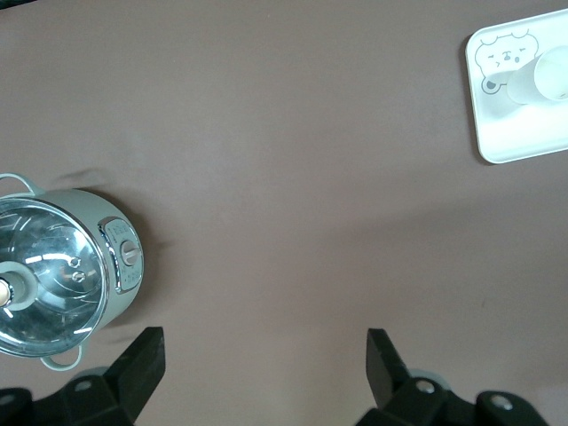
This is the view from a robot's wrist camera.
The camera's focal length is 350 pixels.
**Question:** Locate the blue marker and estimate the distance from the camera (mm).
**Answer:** This photo doesn't show any blue marker.

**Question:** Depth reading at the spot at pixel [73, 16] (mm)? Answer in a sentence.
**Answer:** In this image, the depth of the spot at pixel [73, 16] is roughly 574 mm.

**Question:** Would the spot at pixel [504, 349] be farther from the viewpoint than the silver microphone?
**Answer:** No silver microphone in view, so I can't say.

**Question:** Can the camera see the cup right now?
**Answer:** yes

